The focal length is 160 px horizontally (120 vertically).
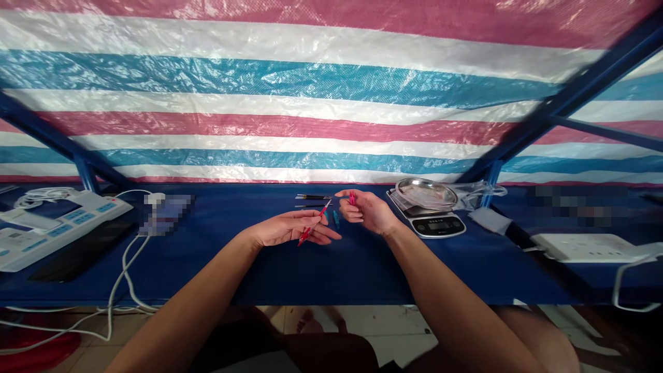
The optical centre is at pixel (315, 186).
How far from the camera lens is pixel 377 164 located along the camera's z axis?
51.6cm

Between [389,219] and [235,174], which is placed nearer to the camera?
[389,219]

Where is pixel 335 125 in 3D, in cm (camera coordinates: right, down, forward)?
(5.1, -20.6, 41.3)

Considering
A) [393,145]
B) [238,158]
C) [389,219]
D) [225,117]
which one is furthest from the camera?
[238,158]

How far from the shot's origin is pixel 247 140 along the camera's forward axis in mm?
474

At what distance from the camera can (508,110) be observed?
0.360 m

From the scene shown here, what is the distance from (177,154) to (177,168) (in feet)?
0.225

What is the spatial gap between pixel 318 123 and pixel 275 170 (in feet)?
0.798

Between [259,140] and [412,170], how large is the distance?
0.483 metres

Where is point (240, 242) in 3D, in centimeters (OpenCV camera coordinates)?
(-13.9, 13.8, 30.0)

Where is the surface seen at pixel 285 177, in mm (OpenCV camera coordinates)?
(-104, -39, 554)

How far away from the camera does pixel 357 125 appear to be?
0.402 m

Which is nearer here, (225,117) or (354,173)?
(225,117)

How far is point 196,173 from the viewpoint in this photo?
21.52 inches

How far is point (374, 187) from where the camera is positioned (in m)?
0.574

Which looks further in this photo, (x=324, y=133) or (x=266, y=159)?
(x=266, y=159)

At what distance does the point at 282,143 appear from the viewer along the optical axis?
0.477 metres

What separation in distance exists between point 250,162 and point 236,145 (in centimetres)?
7.6

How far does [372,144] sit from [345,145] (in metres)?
0.077

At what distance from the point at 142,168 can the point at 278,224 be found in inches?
22.34

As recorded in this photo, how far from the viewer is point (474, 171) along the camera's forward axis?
0.507 meters

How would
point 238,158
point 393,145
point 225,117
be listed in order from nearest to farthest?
point 225,117 < point 393,145 < point 238,158

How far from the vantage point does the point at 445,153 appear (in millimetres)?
456
